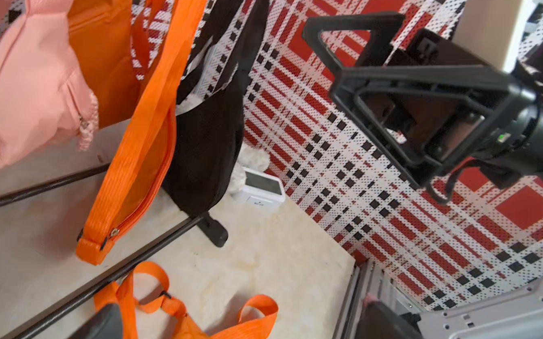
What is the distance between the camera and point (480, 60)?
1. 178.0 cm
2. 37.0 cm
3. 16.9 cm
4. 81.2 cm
3

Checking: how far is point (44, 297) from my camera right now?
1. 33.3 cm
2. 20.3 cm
1

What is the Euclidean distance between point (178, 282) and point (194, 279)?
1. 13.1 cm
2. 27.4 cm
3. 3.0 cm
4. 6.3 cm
3

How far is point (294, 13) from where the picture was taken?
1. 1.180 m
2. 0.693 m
2

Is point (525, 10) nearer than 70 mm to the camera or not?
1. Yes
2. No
2

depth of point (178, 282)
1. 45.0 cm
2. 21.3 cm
1

